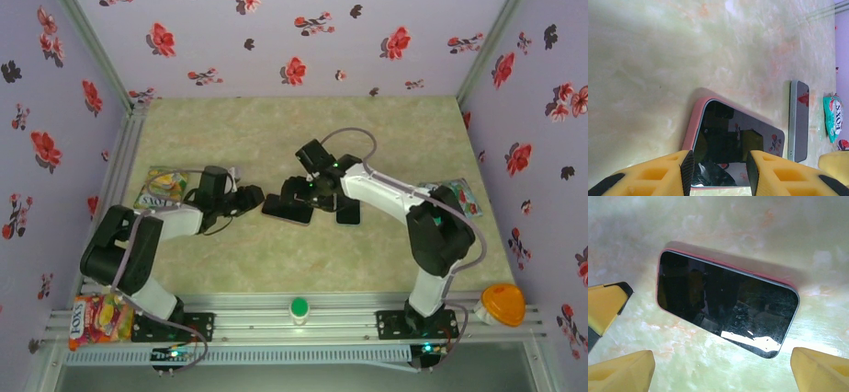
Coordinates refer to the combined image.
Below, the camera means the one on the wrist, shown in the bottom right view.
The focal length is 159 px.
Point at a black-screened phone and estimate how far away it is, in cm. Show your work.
Position in the image: (726, 314)
Edges: (656, 283), (791, 324)
Apparent size = sqrt((791 - 656)^2 + (324 - 283)^2) = 141 px
Real size: about 14.9 cm
Depth = focal length * real size / apparent size = 159 * 14.9 / 141 = 16.8 cm
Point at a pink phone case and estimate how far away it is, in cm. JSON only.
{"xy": [751, 271], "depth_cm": 15.3}
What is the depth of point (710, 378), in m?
0.20
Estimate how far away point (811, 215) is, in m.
0.12
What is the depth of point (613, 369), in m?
0.07
